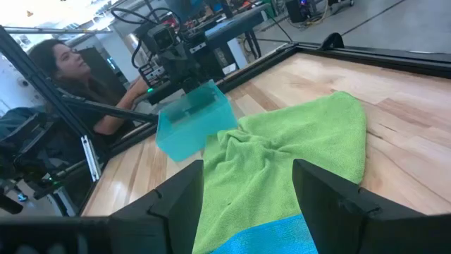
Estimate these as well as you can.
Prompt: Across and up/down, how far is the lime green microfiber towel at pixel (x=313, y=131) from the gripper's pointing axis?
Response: 13.1 cm to the right, then 7.8 cm down

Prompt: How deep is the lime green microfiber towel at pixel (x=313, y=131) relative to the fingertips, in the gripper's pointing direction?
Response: 24.6 cm

